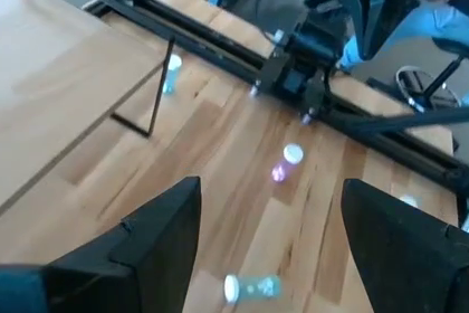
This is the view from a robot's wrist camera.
axial distance tip to the pink bottle located at 292,159: 36.4 cm.
left or right the pink bottle located at 292,159: Right.
